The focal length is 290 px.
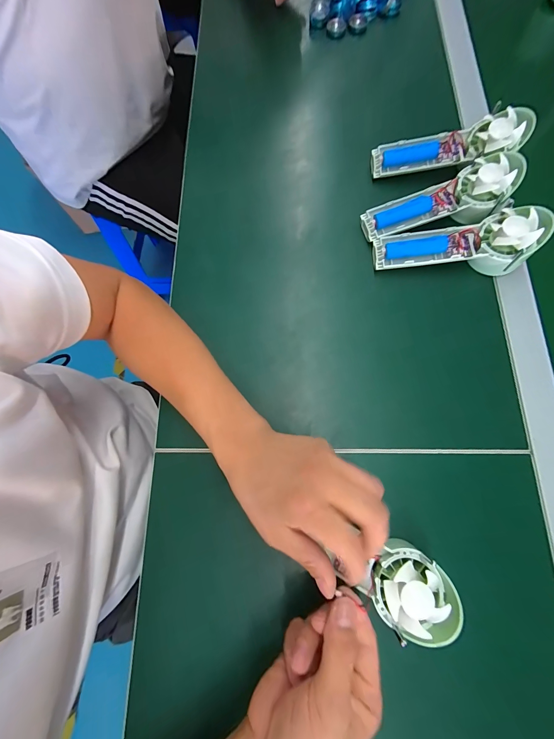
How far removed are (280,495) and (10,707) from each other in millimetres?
204

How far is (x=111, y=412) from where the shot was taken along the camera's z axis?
0.346 m

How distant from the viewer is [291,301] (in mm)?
359

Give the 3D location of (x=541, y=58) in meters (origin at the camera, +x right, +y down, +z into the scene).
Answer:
(0.495, -0.583, 0.540)

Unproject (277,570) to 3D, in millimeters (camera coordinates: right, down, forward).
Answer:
(1, 201, 288)

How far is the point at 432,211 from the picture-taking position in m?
0.348

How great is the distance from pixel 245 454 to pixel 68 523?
15.5 centimetres

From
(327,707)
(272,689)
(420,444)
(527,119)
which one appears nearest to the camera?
(327,707)

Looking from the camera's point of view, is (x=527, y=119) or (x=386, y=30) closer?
(x=527, y=119)

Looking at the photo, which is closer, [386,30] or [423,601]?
[423,601]

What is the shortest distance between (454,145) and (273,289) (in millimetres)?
292

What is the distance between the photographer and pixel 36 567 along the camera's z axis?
0.680 feet

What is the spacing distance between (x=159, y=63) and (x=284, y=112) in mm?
227

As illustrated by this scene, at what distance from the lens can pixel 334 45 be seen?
47.8cm

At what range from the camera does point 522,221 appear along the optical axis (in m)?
0.309

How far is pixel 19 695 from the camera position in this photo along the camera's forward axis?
0.181m

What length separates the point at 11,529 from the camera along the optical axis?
19.3cm

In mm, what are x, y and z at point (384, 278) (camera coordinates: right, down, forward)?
(131, -111, 350)

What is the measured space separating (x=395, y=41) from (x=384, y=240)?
0.404 m

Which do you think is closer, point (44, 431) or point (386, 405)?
point (44, 431)

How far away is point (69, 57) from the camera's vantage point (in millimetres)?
427

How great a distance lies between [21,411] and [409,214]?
0.427 metres

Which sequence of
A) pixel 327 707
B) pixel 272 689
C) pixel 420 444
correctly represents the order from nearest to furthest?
pixel 327 707
pixel 272 689
pixel 420 444
